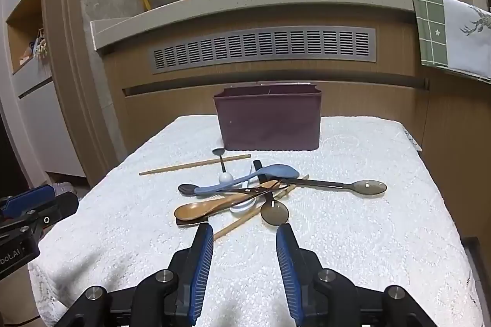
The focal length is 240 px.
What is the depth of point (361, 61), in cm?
46.0
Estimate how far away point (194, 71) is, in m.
0.589
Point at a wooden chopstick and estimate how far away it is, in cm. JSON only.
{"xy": [241, 156], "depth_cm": 42.2}
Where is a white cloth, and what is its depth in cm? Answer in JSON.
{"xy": [401, 237], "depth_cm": 22.2}
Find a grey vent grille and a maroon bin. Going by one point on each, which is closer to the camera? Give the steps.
Grey vent grille: pixel (282, 42), depth ≈ 49.2 cm
Maroon bin: pixel (269, 116), depth ≈ 39.9 cm
Comparison: 39.9 < 49.2
Closer to the camera: maroon bin
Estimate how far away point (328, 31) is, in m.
0.448
